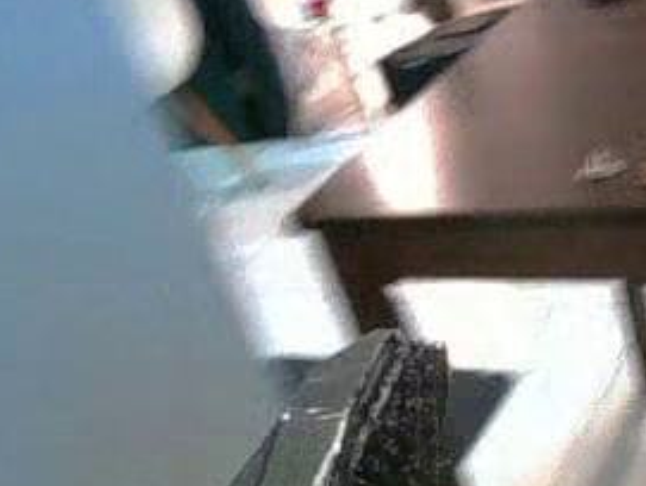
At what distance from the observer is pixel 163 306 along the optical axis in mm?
439

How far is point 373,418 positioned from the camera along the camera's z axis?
89 mm

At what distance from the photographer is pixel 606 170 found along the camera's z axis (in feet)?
2.264

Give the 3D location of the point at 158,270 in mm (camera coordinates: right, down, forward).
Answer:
(-70, 12, 438)

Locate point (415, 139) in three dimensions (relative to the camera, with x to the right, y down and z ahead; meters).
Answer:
(0.084, -0.092, 0.864)

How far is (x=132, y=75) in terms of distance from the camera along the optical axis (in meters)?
0.430

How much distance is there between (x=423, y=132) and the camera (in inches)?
34.44

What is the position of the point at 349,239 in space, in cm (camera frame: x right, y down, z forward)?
(2.3, -0.3, 78.3)

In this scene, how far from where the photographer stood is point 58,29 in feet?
1.322

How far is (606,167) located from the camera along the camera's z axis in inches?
27.33

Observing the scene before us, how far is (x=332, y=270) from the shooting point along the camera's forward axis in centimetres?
81.2

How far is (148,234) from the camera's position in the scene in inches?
17.11
